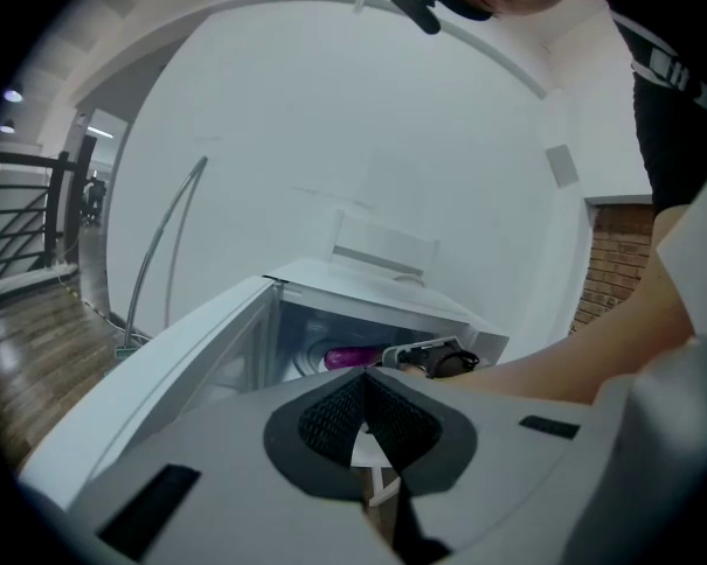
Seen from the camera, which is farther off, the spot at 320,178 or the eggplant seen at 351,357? The spot at 320,178
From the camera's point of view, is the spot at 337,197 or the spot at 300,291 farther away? The spot at 337,197
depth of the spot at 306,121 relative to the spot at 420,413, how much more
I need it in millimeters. 405 mm
